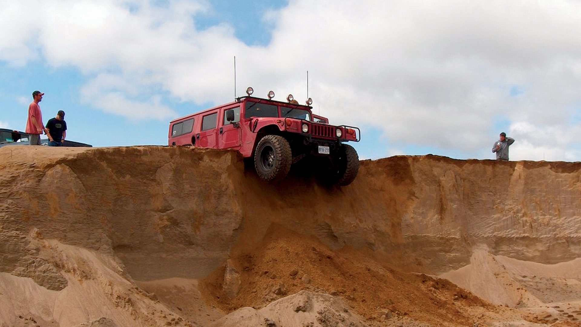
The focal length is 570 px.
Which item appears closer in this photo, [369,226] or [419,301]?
[419,301]

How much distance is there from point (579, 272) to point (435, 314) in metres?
5.99

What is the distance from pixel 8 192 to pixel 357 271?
267 inches

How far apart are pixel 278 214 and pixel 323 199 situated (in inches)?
53.0

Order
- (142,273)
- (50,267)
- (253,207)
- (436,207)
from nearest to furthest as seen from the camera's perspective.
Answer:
(50,267) → (142,273) → (253,207) → (436,207)

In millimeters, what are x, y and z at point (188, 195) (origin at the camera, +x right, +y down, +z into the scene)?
(-2121, 655, 11750)

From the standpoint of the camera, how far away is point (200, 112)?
14.1 metres

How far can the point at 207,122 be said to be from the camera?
1383 cm

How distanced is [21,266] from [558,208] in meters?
13.6

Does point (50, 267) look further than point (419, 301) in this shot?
No

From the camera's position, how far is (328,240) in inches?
523

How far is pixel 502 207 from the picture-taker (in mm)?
15648

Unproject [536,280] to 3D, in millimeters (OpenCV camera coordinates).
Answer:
(5971, 2848, 13781)

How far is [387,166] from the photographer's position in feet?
50.8

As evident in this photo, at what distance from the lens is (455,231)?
14664mm

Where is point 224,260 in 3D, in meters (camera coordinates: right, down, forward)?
(-1.35, 1.99, 11.66)

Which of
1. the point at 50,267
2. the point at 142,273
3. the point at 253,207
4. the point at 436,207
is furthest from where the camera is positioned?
the point at 436,207

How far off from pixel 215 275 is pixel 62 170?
3.53m

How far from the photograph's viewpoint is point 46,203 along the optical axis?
9.67 metres

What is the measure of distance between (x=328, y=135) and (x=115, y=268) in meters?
5.30

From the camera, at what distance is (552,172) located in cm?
1623

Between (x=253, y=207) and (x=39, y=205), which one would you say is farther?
(x=253, y=207)

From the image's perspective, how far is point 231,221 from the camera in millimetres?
12062
